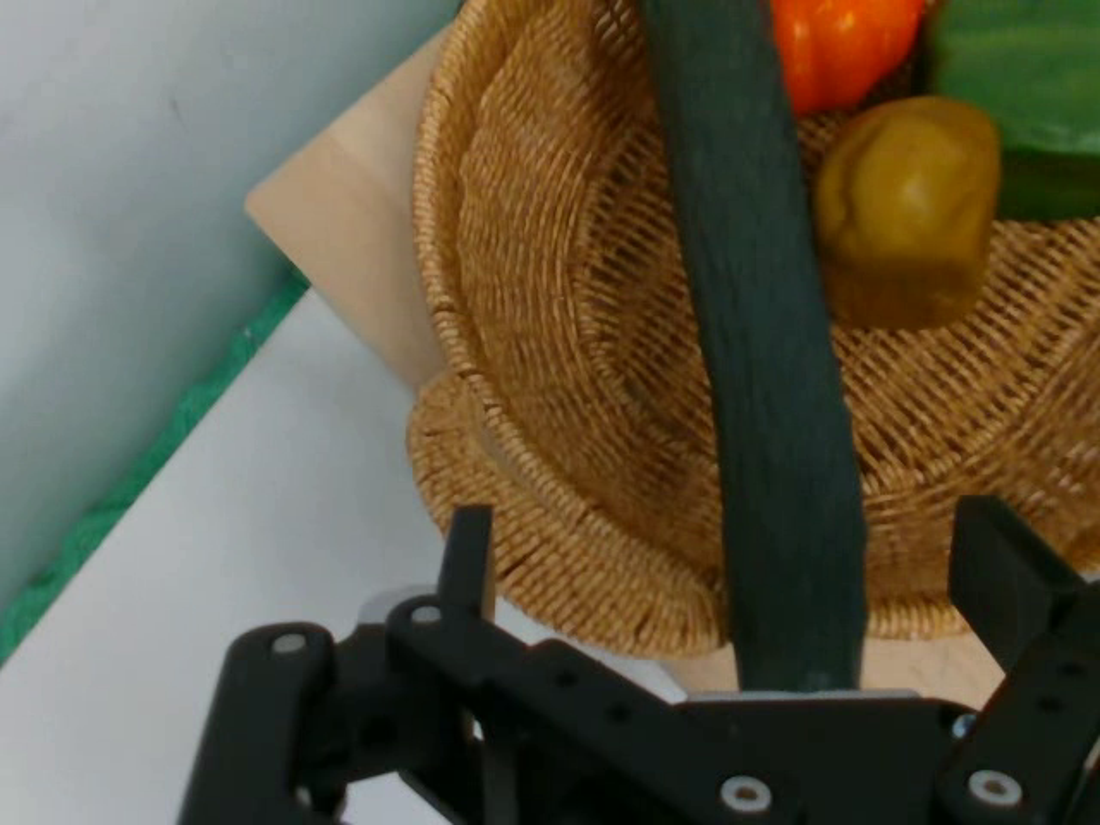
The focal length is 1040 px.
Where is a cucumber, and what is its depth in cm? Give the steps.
Pixel: (763, 377)
Edges: (702, 351), (828, 333)
Apparent size = sqrt((828 - 702)**2 + (351 - 333)**2) = 127 px
Real size ~ 3.3 cm
Distance = focal length * real size / apparent size = 1040 * 3.3 / 127 = 27.0 cm
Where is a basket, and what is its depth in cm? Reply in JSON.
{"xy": [568, 344], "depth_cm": 37.0}
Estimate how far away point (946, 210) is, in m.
0.282
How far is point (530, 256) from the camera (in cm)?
37.4
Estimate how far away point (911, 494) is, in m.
0.347
